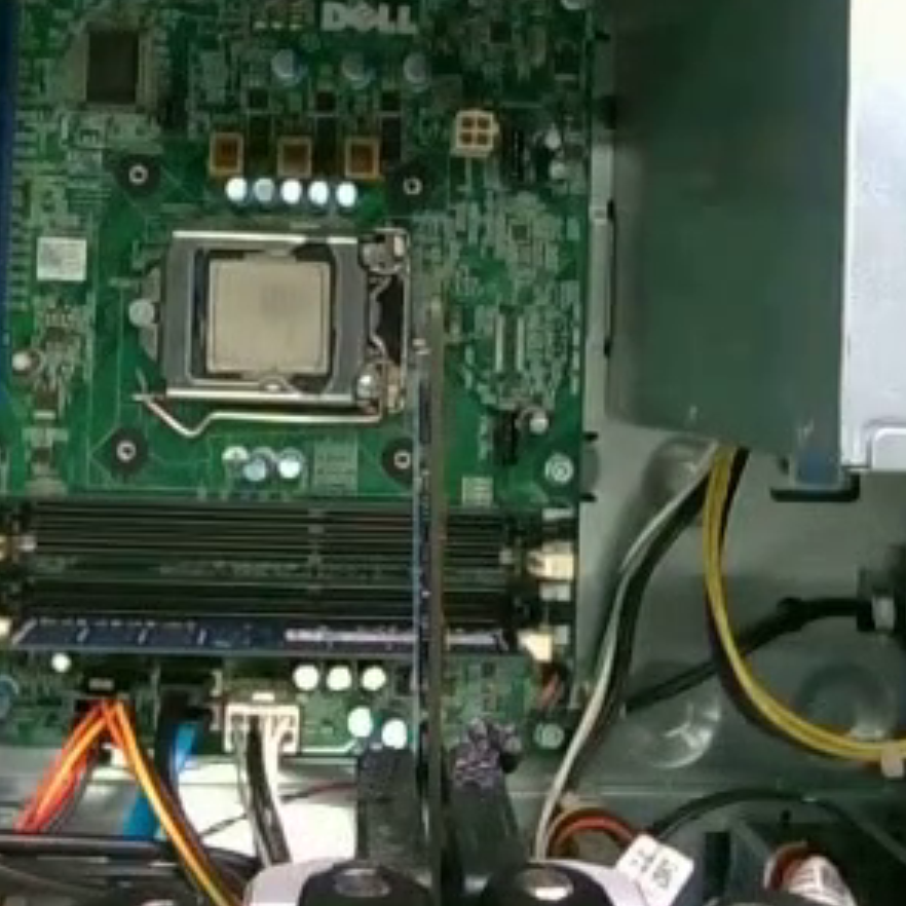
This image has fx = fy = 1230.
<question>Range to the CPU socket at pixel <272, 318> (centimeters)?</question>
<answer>Around 33.0 cm</answer>
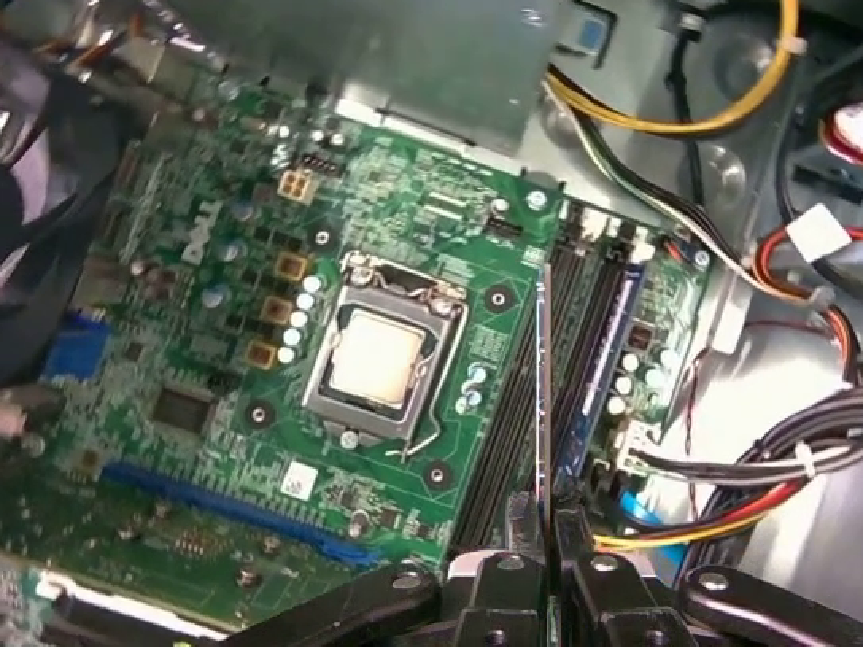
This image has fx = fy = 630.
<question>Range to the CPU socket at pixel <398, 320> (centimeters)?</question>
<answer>Around 25.0 cm</answer>
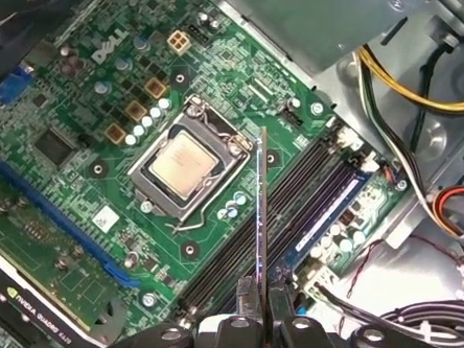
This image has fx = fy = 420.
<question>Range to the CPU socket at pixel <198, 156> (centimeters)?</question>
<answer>Around 25.3 cm</answer>
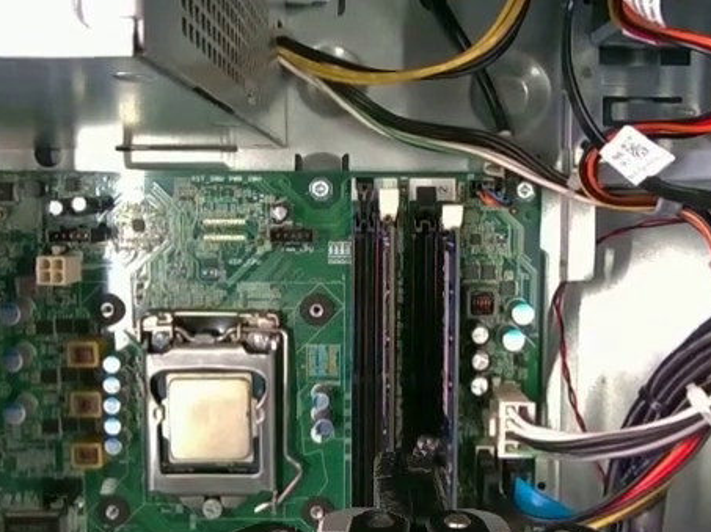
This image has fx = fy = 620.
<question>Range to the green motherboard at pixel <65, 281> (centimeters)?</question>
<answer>Around 21.2 cm</answer>
